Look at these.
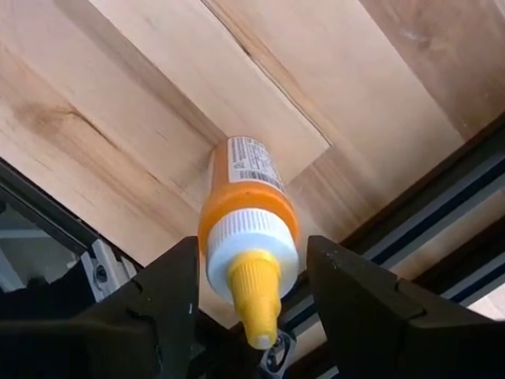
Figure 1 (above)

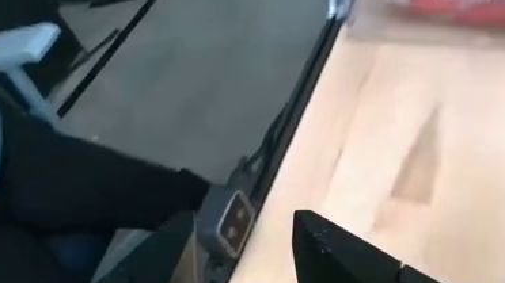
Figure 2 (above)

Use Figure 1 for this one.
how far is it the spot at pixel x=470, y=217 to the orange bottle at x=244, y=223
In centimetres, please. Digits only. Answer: 16.7
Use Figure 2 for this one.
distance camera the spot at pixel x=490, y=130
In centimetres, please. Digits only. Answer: 39.9
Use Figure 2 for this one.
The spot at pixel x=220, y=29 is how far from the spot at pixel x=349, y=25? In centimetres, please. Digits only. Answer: 142.2
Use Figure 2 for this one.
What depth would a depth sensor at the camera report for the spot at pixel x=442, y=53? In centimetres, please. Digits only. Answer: 47.9
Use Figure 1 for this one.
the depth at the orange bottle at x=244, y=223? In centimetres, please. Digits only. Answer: 9.5
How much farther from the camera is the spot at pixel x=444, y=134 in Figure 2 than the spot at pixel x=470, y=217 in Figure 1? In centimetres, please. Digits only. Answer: 20.3
